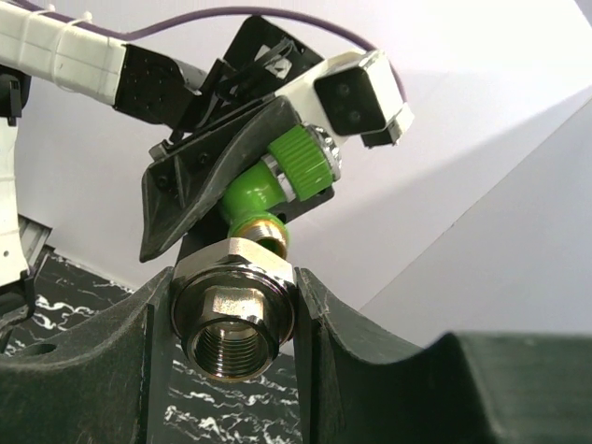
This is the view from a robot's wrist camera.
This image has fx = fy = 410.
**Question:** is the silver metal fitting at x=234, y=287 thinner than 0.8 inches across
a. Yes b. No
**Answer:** b. No

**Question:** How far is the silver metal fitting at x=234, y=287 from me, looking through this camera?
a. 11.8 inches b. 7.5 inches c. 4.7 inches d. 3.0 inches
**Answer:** c. 4.7 inches

